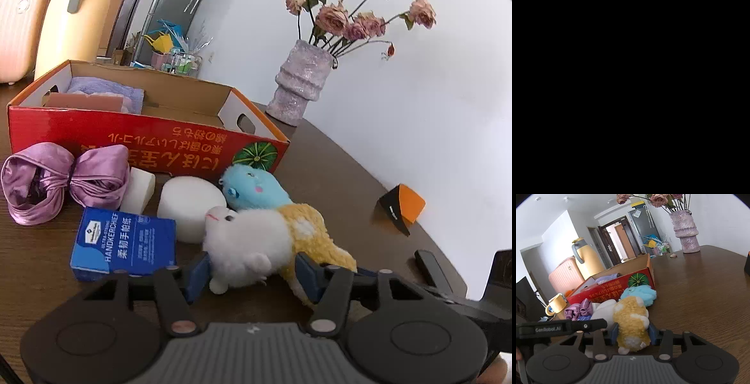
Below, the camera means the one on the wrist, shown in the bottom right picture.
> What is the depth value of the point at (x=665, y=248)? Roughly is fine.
178 centimeters.
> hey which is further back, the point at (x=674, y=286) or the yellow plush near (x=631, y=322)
The point at (x=674, y=286).
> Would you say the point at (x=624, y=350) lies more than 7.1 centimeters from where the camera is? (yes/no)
Yes.
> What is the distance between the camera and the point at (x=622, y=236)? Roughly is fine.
447 centimeters.
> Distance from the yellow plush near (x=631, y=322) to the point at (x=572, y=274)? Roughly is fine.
67 centimeters.
